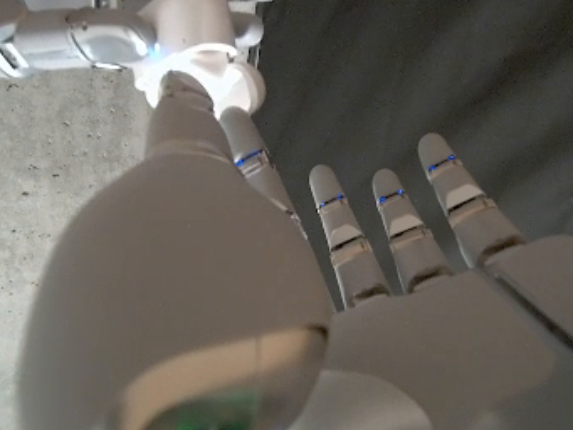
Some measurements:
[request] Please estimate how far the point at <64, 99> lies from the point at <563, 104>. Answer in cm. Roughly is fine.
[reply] 79
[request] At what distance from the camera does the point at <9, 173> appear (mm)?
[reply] 710
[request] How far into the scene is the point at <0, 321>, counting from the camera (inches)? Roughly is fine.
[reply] 32
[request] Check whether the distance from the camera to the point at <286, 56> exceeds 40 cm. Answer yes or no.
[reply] yes
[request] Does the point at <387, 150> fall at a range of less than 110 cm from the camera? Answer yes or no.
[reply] yes
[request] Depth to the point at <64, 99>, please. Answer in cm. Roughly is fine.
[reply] 71
